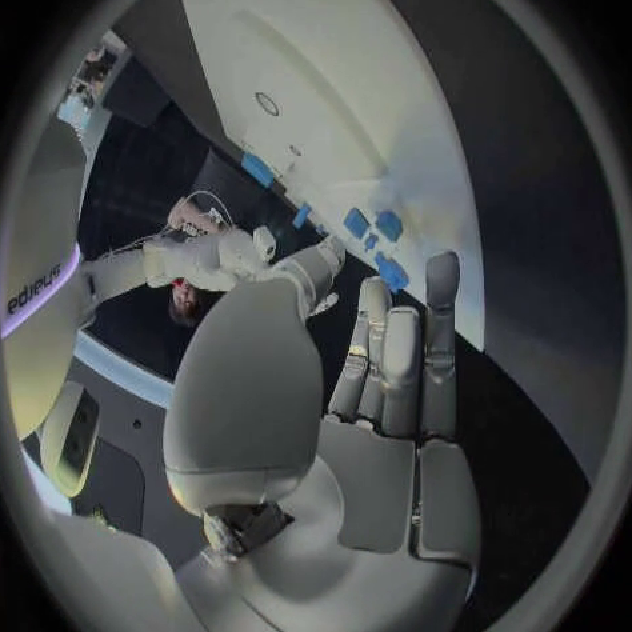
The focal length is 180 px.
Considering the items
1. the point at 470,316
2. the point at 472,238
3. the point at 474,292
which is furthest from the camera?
the point at 470,316

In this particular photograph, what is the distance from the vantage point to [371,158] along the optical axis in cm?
9.5

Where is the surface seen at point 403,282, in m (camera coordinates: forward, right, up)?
(0.242, 0.126, 0.039)

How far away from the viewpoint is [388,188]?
0.115 meters

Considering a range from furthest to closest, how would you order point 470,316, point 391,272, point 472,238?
1. point 391,272
2. point 470,316
3. point 472,238

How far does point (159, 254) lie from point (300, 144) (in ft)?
1.687

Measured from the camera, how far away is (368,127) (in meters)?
0.080

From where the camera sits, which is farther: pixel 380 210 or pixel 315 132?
pixel 380 210

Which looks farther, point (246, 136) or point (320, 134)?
point (246, 136)

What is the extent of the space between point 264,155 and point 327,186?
9.9 cm

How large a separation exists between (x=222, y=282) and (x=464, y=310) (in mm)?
450

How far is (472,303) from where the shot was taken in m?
0.137

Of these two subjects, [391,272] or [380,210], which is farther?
[391,272]

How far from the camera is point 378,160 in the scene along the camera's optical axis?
96 mm

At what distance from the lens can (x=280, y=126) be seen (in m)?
0.121

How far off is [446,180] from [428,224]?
0.140 ft

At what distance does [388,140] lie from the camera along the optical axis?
0.079m

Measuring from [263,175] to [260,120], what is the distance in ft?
0.503

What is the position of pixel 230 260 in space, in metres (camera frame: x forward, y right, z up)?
(0.356, -0.184, 0.095)

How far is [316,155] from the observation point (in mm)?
134

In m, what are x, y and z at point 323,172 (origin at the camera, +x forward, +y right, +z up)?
(0.157, 0.007, 0.113)

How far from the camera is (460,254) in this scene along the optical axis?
10.4cm
